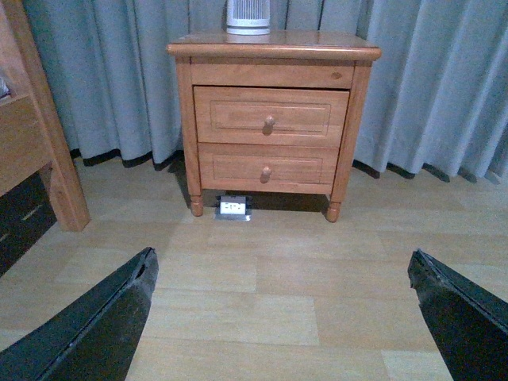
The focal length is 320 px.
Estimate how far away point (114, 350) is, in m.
0.078
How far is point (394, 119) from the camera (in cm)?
104.5
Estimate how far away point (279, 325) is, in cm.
66.8
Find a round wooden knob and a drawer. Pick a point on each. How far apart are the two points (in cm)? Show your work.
Round wooden knob: at (265, 174), depth ≈ 85.4 cm
Drawer: at (242, 115), depth ≈ 79.9 cm
Difference in the image plane ≈ 15.7 cm
Depth difference = 85.4 − 79.9 = 5.5 cm
Straight-line distance = √(difference in the image plane² + depth difference²) = √(15.7² + 5.5²) = 16.6 cm
